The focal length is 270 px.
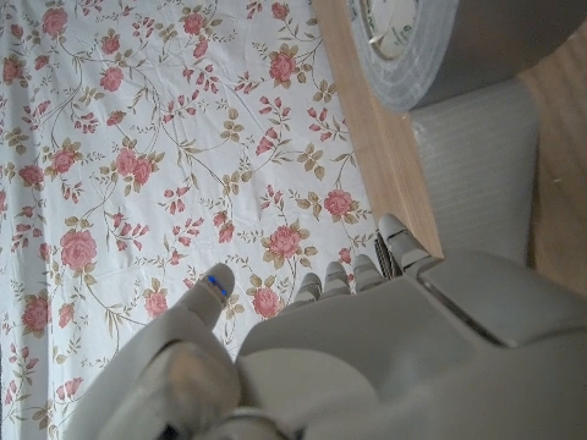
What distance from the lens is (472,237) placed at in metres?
0.177

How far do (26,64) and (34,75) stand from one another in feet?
0.173

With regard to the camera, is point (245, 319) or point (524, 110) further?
point (245, 319)

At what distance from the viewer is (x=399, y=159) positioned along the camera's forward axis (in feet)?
1.057

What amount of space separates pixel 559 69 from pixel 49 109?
865 mm

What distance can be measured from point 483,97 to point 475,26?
5.0cm

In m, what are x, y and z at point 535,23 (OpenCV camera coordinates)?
(0.098, -0.073, 0.123)

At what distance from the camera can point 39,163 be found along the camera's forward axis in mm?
588

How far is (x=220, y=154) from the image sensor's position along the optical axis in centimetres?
54.2

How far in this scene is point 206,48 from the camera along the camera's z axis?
1.950 ft

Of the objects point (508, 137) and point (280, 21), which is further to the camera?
point (280, 21)

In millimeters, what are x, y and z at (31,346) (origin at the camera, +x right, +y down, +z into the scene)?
(-537, 238, 503)

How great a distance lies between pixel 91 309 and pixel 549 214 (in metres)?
0.659

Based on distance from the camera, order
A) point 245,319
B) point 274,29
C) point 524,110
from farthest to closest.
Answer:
1. point 274,29
2. point 245,319
3. point 524,110

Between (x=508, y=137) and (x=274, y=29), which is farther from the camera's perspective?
(x=274, y=29)

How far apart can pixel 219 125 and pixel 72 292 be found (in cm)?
42.9

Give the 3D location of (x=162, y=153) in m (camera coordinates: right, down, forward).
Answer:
(-0.279, -0.129, 0.558)

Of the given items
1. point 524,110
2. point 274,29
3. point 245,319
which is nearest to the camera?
point 524,110

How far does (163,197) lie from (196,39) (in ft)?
1.096

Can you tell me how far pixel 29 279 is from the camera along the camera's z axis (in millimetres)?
533

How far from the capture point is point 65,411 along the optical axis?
0.460 metres

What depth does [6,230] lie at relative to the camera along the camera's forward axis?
55.7 centimetres

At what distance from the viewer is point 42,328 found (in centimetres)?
52.1
